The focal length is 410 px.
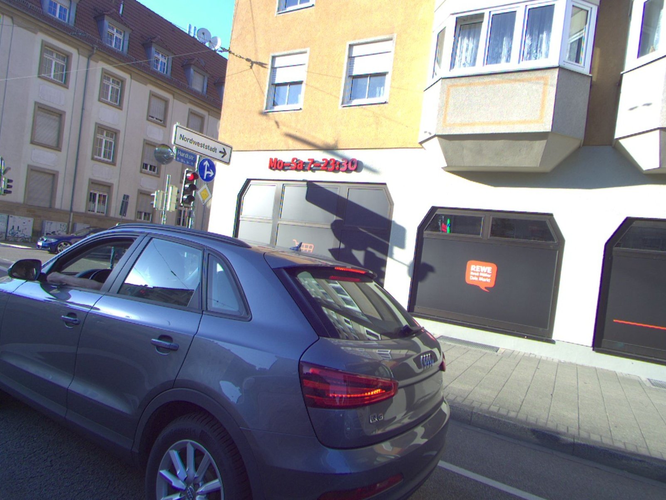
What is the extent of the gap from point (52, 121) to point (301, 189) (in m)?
20.4

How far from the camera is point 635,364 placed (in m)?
7.45

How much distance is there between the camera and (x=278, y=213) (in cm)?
1152

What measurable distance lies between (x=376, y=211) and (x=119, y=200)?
22878 millimetres

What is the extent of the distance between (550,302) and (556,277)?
19.5 inches

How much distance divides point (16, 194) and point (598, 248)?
2662 cm

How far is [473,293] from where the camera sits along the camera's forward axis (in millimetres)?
8927

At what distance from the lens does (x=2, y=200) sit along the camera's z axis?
2170 cm

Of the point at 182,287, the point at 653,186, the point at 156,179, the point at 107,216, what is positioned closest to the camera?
the point at 182,287

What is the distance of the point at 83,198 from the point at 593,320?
27.1 meters

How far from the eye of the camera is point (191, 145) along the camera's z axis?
1019cm

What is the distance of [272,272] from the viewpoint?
6.97ft

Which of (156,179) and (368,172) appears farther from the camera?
(156,179)

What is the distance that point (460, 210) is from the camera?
9145mm

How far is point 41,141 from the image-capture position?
2322 centimetres

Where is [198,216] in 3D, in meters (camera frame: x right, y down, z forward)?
(-10.72, -2.56, 32.68)

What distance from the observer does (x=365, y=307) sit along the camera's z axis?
8.79 ft

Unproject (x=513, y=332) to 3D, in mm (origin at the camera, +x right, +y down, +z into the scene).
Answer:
(3715, 1633, 8457)

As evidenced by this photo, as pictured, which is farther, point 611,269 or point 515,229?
point 515,229

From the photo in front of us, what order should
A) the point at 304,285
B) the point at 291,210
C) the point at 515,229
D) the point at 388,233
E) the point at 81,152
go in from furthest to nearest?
the point at 81,152 > the point at 291,210 > the point at 388,233 > the point at 515,229 > the point at 304,285

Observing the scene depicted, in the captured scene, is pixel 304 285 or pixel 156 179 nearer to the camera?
pixel 304 285

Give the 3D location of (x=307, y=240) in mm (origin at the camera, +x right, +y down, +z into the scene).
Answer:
(-688, -240, 11020)

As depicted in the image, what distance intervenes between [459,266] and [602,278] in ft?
8.64
